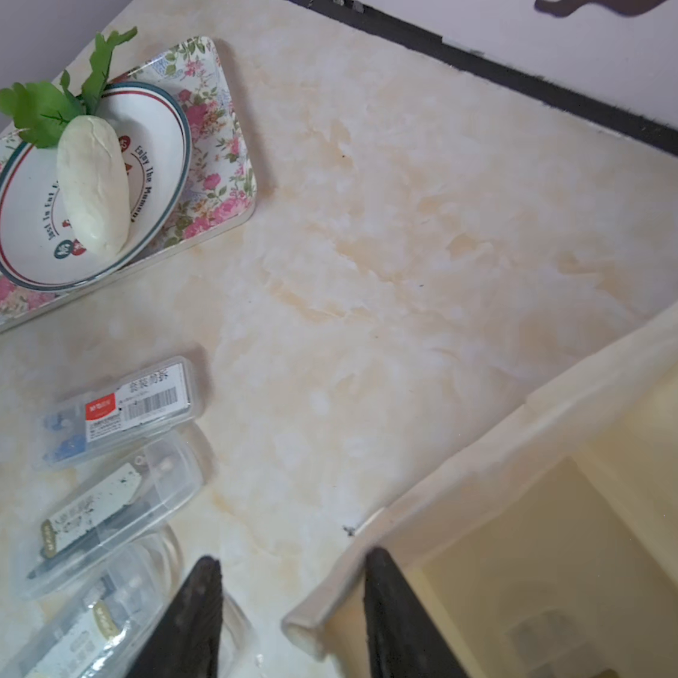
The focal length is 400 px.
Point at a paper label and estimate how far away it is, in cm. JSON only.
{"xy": [68, 524], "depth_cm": 25.3}
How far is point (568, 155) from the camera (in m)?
0.265
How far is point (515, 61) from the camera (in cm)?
31.4
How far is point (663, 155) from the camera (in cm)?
24.9
